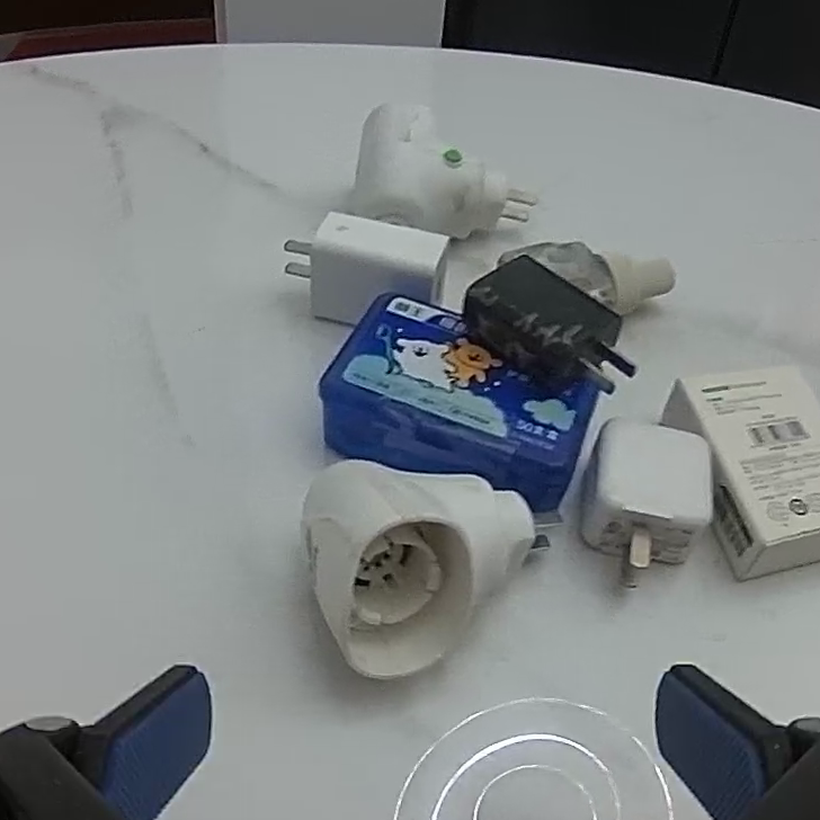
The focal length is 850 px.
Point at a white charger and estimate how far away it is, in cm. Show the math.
Pixel: (367, 260)
Edges: (304, 260), (438, 289)
Size in the image = √((438 − 304)² + (289 − 260)²) = 137 px
Physical size ≈ 5.4 cm
Distance = focal length × physical size / size in the image = 850 × 5.4 / 137 = 33.5 cm
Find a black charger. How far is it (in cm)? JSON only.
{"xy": [542, 328], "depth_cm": 27.4}
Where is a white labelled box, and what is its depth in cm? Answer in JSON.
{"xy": [784, 474], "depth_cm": 28.4}
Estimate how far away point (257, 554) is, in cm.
27.6
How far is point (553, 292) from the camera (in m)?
0.286
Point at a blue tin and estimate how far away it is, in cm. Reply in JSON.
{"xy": [457, 412], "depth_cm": 27.7}
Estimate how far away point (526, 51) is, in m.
1.208
